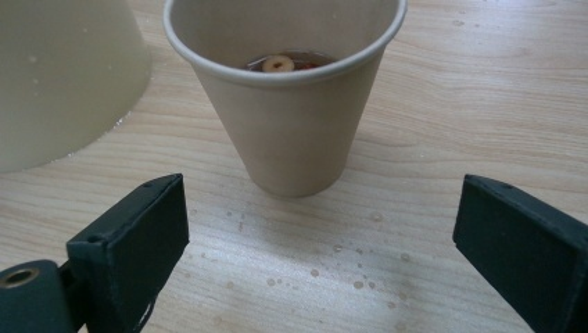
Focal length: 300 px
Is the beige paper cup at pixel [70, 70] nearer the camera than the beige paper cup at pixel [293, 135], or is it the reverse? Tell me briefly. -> Looks like the beige paper cup at pixel [293, 135].
